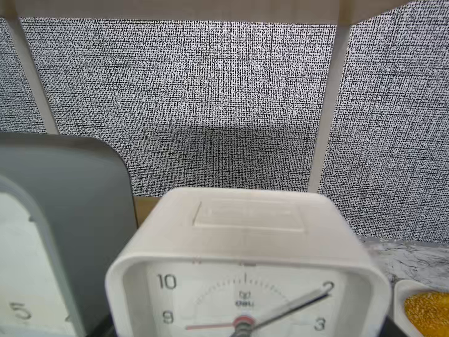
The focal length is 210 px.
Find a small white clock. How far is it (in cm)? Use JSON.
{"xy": [245, 280], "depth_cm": 6.4}
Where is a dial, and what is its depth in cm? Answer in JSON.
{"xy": [235, 315], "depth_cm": 6.9}
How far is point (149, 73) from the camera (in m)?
0.390
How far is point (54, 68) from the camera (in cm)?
40.7
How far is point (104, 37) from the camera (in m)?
0.374
